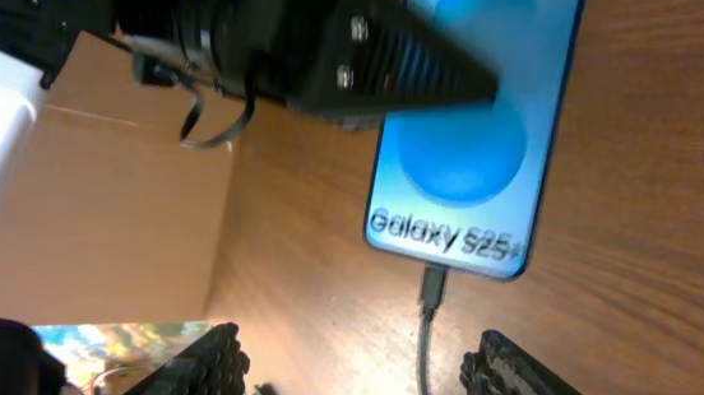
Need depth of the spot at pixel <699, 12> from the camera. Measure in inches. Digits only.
9.3
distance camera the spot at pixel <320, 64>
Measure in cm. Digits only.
17.3
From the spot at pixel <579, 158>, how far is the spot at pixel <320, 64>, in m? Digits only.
0.207
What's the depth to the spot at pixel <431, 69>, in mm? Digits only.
169
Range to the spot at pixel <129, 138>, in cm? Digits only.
75.8
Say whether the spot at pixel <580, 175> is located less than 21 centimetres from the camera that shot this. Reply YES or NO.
NO.
